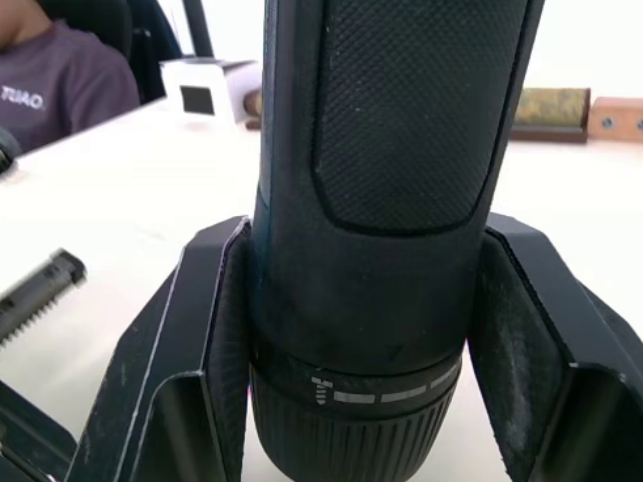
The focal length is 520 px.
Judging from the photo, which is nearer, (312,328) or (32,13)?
(312,328)

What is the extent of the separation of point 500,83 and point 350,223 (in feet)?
0.08

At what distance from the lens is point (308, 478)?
0.310 feet

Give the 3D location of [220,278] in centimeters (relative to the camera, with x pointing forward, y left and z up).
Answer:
(7.4, 1.4, -0.5)

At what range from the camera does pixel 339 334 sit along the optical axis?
74 mm

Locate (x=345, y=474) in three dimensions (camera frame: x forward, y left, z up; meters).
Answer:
(0.091, -0.004, -0.040)

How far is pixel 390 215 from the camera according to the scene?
2.61 inches

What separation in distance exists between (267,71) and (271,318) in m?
0.04

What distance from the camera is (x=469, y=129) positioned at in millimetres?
64

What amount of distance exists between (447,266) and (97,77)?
0.97 meters

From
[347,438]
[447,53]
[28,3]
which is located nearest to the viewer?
[447,53]

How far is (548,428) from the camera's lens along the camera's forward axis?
0.212 ft

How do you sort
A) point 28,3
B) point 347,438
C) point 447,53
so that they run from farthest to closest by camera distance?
1. point 28,3
2. point 347,438
3. point 447,53

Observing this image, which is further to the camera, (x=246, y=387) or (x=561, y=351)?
(x=246, y=387)

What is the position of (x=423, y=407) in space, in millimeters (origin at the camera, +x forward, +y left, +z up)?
(85, -17, -27)

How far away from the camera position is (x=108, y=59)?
0.91 metres

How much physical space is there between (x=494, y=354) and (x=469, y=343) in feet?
0.04

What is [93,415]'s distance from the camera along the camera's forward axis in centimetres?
5.7

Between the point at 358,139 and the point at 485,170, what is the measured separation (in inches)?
0.73

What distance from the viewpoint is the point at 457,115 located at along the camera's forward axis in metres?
0.06

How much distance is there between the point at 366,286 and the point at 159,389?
1.15 inches

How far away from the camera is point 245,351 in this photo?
0.09 metres
